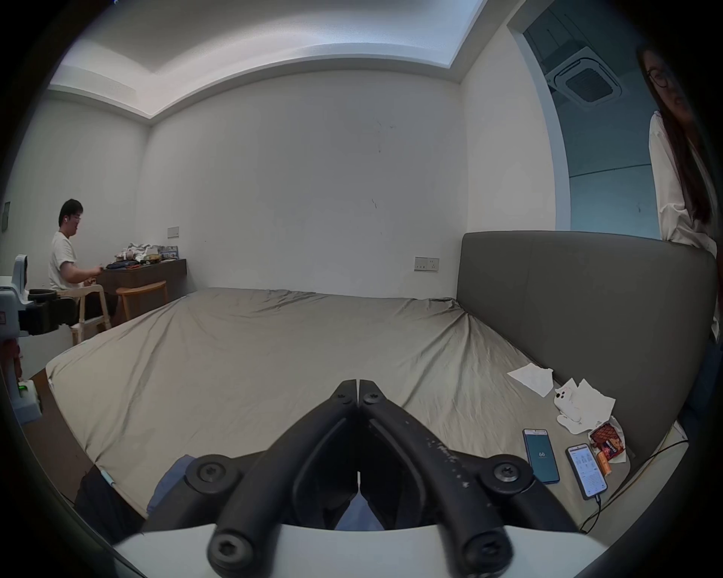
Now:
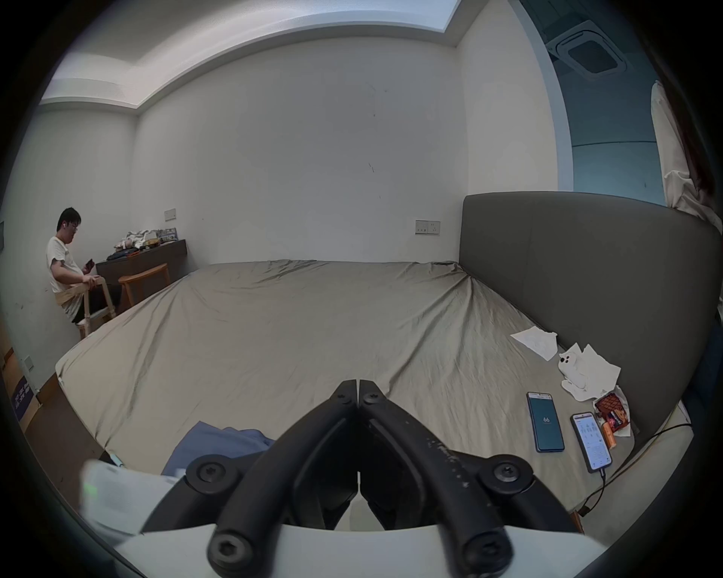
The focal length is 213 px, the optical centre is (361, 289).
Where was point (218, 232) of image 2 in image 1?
[219, 256]
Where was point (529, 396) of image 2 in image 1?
[525, 433]
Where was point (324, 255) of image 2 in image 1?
[323, 288]
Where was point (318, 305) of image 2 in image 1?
[317, 340]
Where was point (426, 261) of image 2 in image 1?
[424, 298]
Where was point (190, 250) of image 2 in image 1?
[190, 270]
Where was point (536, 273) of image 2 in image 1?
[532, 311]
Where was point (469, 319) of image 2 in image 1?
[466, 358]
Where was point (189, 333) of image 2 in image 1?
[186, 357]
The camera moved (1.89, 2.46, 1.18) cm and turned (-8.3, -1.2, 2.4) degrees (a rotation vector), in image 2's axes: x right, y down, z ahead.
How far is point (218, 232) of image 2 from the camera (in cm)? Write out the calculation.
Match in image 1: (219, 256)
Lens distortion: too large to triangulate
Depth ≈ 141.6 cm
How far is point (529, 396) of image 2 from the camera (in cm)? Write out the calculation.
Match in image 1: (525, 433)
Lens distortion: too large to triangulate
Depth ≈ 35.5 cm
